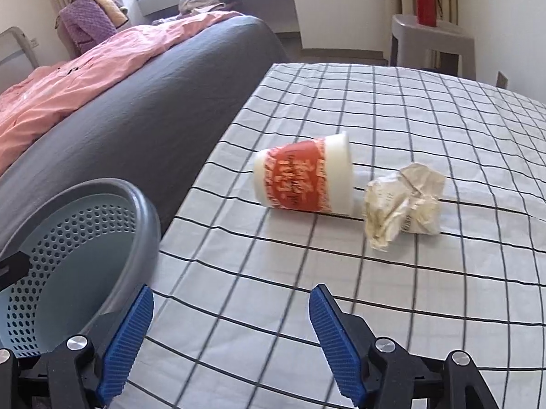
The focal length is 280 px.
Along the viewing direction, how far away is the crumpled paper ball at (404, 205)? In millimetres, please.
190 mm.
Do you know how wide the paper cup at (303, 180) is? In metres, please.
0.058 m.
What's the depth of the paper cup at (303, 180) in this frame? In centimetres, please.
21.2 cm.
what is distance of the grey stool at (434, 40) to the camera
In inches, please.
22.8 in.
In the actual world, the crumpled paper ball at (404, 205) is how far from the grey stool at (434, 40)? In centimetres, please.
83.4 cm.
